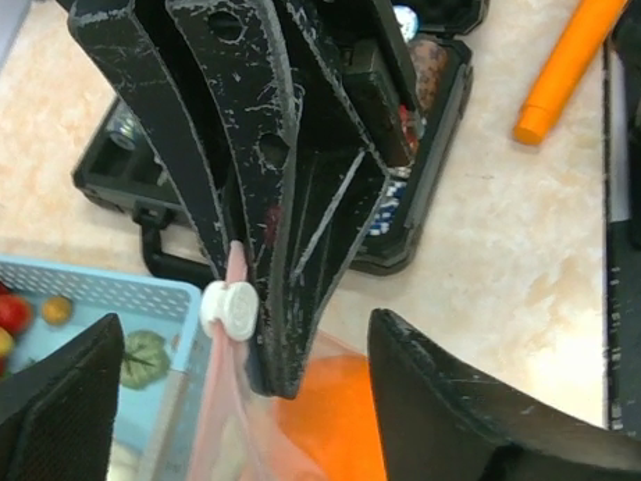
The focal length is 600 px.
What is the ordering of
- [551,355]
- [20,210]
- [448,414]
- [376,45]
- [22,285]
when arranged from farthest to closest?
[20,210] > [22,285] > [551,355] > [376,45] > [448,414]

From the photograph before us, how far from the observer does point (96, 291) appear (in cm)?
50.7

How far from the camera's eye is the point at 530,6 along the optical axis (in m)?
0.59

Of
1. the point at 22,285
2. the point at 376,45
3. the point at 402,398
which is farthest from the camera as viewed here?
the point at 22,285

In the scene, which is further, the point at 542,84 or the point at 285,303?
the point at 542,84

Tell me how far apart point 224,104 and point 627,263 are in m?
0.40

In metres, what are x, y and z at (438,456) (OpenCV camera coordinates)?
(0.018, 0.034, 0.096)

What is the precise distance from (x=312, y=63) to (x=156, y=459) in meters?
0.33

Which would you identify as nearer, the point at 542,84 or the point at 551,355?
the point at 551,355

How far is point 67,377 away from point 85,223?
55.1 centimetres

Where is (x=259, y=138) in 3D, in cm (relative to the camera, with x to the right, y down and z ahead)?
(-1.5, -2.5, 14.6)

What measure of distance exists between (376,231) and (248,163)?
318 millimetres

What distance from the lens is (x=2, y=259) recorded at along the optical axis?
498 mm

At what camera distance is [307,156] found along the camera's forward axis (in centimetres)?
18.2

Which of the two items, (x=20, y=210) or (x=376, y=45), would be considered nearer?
(x=376, y=45)

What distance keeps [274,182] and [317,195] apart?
30 millimetres

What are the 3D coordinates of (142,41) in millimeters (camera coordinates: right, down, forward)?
(-41, -46, 135)

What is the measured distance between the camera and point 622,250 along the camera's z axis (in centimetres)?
46.5

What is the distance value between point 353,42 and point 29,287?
492 millimetres

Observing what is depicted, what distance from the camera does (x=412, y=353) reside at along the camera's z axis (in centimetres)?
11.9

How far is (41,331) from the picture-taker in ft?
1.80

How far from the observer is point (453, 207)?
515 millimetres

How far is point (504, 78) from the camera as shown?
56.1 centimetres
